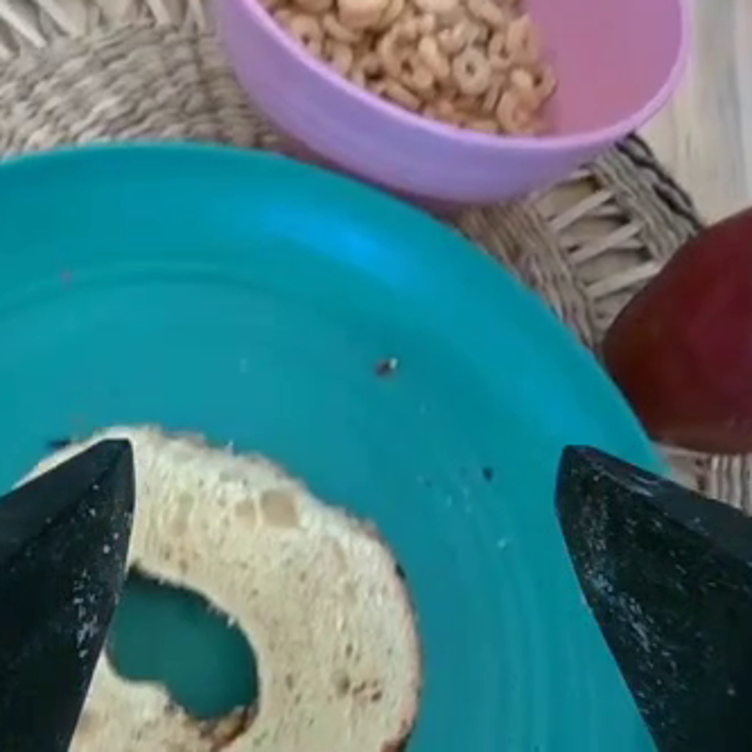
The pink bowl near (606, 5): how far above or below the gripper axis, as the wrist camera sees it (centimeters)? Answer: 8 cm up.
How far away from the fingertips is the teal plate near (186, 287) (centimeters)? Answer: 12 cm.
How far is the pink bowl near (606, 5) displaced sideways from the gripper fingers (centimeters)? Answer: 10 cm right.
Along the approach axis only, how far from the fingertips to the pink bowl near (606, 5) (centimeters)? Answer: 18 cm.
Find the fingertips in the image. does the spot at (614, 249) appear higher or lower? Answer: Higher.
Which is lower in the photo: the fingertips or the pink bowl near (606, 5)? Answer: The fingertips.
